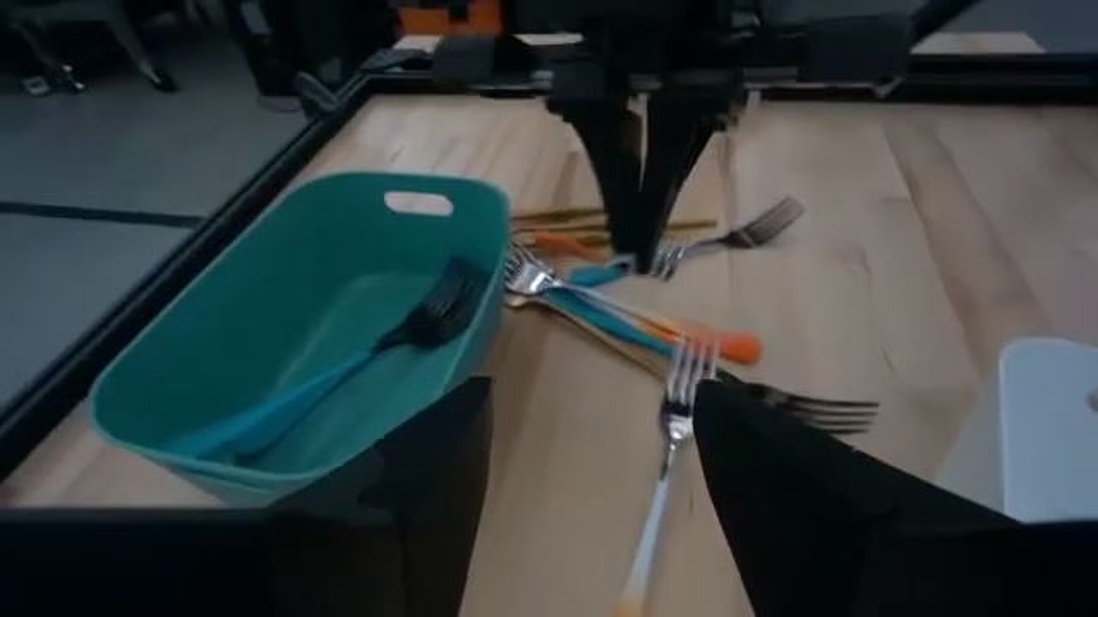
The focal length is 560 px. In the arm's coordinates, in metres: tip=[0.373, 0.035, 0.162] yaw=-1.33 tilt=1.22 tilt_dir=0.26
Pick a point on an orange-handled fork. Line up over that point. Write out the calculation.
Orange-handled fork: at (649, 535)
Where the gripper would land: below the image
Offset right in the image ≈ 0.024 m
Offset up in the image ≈ 0.059 m
Image right, in the arm's axes = (cos(yaw), sin(yaw)) = (cos(-1.33), sin(-1.33)) = (0.238, -0.971)
Image up, in the arm's axes = (-sin(yaw), cos(yaw)) = (0.971, 0.238)
Move = offset right × image right + offset up × image up = 0.024 × (0.238, -0.971) + 0.059 × (0.971, 0.238) = (0.063, -0.009) m
Goal = tip + move = (0.373, 0.035) + (0.063, -0.009) = (0.436, 0.026) m
Length of the move = √(0.063² + (-0.009)²) = 0.064 m
Lined up before moving (within 0.02 m)? 0.064 ≥ 0.02, so no
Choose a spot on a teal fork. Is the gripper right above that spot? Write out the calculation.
Teal fork: at (343, 371)
Where the gripper would land: below the image
Offset right in the image ≈ -0.142 m
Offset up in the image ≈ 0.155 m
Image right, in the arm's axes = (cos(yaw), sin(yaw)) = (cos(-1.33), sin(-1.33)) = (0.238, -0.971)
Image up, in the arm's axes = (-sin(yaw), cos(yaw)) = (0.971, 0.238)
Move = offset right × image right + offset up × image up = -0.142 × (0.238, -0.971) + 0.155 × (0.971, 0.238) = (0.117, 0.175) m
Goal = tip + move = (0.373, 0.035) + (0.117, 0.175) = (0.490, 0.210) m
Length of the move = √(0.117² + 0.175²) = 0.211 m
Lined up (within 0.02 m)? 0.211 ≥ 0.02, so no
